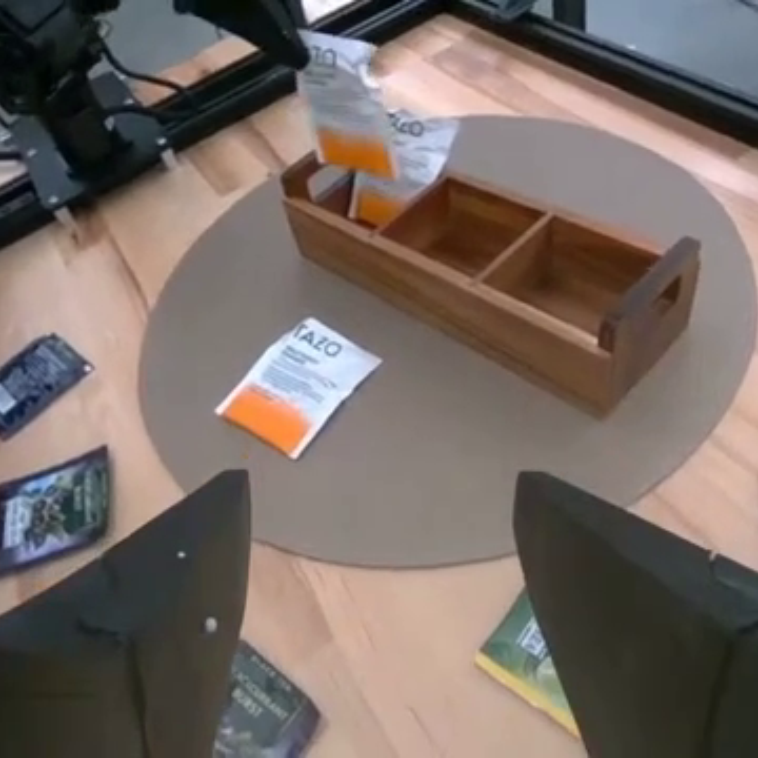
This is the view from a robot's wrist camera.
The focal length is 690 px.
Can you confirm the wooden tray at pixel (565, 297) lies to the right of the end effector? Yes
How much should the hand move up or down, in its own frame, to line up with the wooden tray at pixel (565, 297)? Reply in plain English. The up/down offset of the wooden tray at pixel (565, 297) from the tool axis, in the tool frame, is 3.5 cm down.
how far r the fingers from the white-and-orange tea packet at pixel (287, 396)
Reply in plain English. The separation between the fingertips and the white-and-orange tea packet at pixel (287, 396) measures 29.5 cm.
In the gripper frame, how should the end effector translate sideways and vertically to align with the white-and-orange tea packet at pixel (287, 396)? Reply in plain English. The sideways and vertical offset from the gripper's axis to the white-and-orange tea packet at pixel (287, 396) is 3.5 cm to the left and 9.3 cm down.
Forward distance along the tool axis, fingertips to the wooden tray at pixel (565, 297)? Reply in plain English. The remaining forward travel before the fingers are even with the wooden tray at pixel (565, 297) is 28.8 cm.
